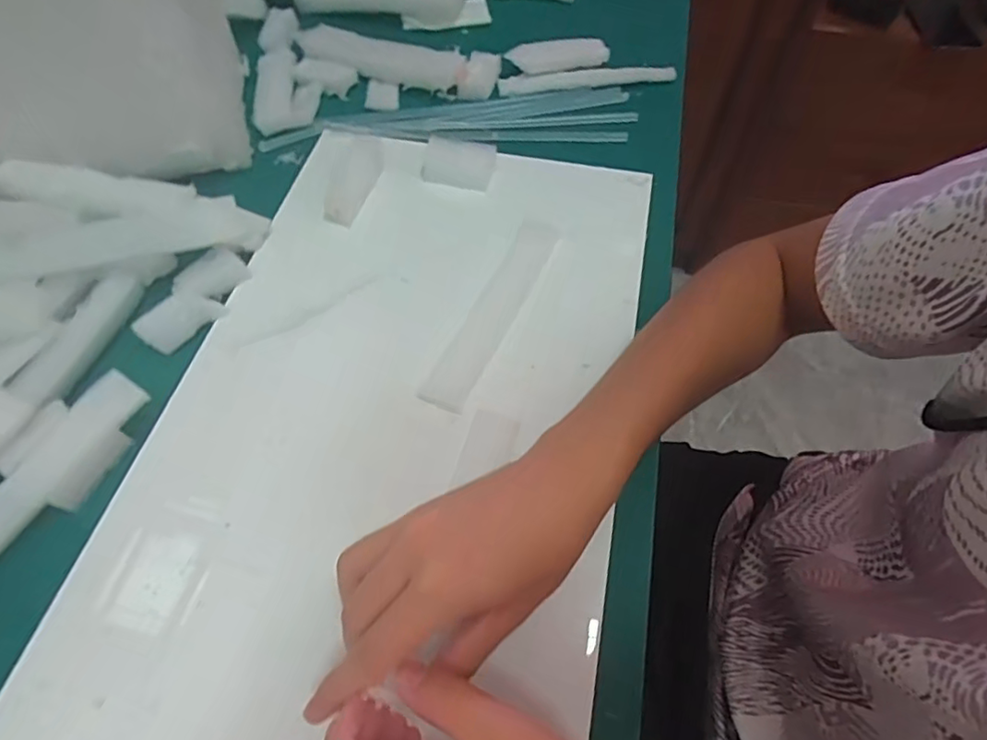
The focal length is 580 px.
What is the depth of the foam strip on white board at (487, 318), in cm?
42.2
